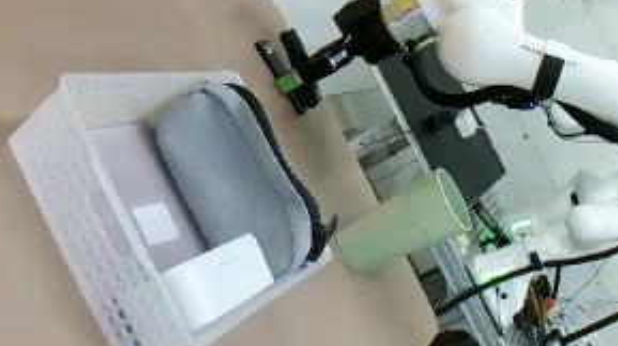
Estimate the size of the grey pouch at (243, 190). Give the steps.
Physical span ≈ 18.6 cm
Edge pixels: (188, 94), (290, 272)
Span in pixels = √((290 - 188)² + (272 - 94)²) = 205 px
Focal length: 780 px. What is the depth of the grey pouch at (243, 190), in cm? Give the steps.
Depth = focal length · physical span / span in pixels = 780 · 18.6 / 205 = 70.8 cm
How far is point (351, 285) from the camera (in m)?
0.975
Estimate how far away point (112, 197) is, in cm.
50.7
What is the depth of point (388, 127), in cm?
200.8
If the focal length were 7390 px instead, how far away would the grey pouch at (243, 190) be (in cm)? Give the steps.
Depth = focal length · physical span / span in pixels = 7390 · 18.6 / 205 = 670.5 cm
